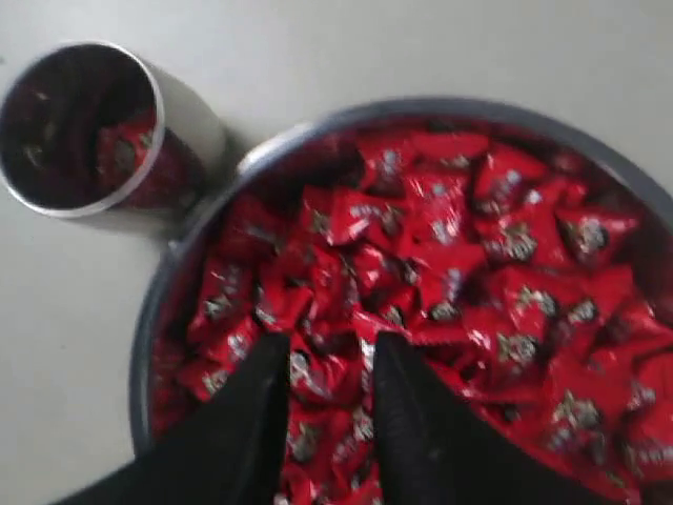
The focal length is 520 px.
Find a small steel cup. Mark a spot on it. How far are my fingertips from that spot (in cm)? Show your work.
Where the fingertips would meet: at (332, 367), depth ≈ 12.0 cm
Small steel cup: at (85, 88), depth ≈ 20.9 cm
Ahead = object depth − fingertip depth = 20.9 − 12.0 = 8.9 cm
Right of the fingertips ≈ -9.9 cm
Down from the fingertips ≈ -8.8 cm
Total distance = √(ahead² + right² + down²) = √(8.9² + (-9.9)² + (-8.8)²) = 16.0 cm
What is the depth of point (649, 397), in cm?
19.8
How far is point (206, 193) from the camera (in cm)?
21.7
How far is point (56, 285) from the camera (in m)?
0.26
